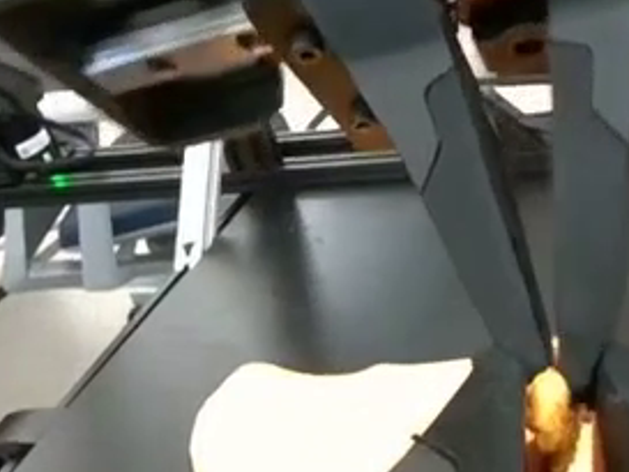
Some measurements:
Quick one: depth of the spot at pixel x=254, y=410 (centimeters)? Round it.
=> It's roughly 39 centimeters from the lens.
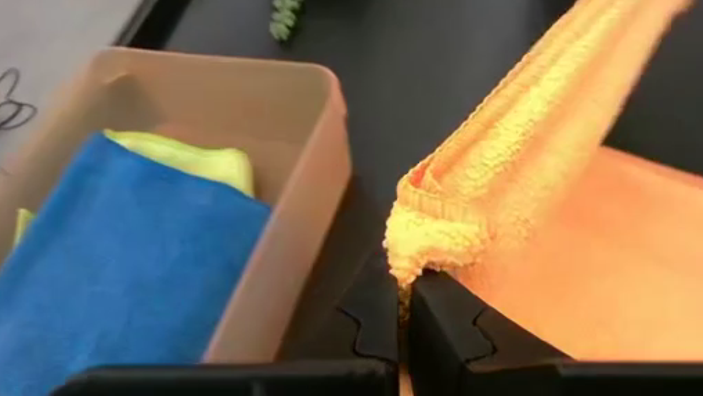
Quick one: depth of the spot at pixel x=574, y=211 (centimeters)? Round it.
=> It's roughly 23 centimeters from the lens.
